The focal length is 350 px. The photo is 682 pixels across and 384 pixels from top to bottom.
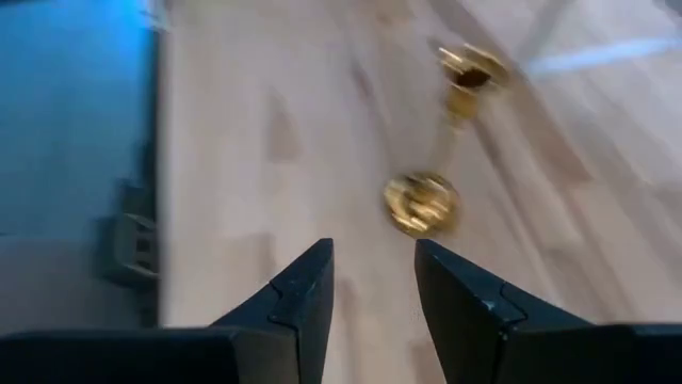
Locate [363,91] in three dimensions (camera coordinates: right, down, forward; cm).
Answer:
(1.8, -11.4, 38.7)

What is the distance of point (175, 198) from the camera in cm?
32.8

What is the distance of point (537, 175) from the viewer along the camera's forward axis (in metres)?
0.33

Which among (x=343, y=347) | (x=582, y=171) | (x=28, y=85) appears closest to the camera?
(x=343, y=347)

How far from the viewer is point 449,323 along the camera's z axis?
8.0 cm

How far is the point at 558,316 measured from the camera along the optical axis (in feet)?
0.20

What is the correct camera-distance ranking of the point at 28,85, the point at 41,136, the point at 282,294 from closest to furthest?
1. the point at 282,294
2. the point at 41,136
3. the point at 28,85

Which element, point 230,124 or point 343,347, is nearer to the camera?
point 343,347

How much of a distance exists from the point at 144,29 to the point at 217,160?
0.24 m

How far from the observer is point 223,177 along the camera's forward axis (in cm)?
33.8

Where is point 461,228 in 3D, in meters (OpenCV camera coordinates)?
(0.102, 0.032, 0.309)

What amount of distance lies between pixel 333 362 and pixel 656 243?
29.6 centimetres

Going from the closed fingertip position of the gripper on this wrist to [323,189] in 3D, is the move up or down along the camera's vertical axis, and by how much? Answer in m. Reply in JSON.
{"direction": "up", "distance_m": 0.022}

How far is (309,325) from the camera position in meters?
0.07

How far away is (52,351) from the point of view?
0.112ft

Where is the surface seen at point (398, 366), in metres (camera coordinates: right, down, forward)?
(0.038, 0.130, 0.258)

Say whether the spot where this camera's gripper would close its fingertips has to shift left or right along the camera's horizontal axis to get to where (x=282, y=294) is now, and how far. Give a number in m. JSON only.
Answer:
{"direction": "left", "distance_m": 0.023}

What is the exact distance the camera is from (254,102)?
1.254 ft

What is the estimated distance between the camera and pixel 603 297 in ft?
0.92

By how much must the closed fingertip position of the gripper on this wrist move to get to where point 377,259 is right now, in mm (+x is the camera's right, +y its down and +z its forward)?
(15, 39, 188)

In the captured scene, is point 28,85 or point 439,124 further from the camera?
point 28,85

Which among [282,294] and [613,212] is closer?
[282,294]

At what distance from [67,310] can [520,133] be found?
44.6 cm

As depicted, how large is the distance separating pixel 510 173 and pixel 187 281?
312mm

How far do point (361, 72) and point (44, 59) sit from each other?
0.39 metres

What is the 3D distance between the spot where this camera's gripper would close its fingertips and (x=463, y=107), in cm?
11.8

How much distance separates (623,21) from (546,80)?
160 mm
